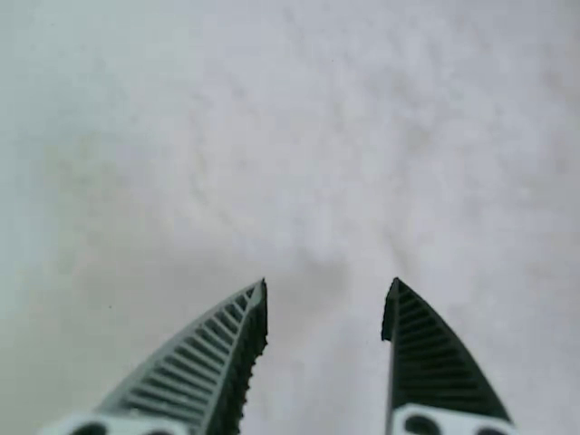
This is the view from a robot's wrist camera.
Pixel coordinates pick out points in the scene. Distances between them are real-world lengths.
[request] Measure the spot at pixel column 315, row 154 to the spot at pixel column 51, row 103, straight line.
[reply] ~120 mm
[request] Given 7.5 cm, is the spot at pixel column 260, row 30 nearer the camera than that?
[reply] no
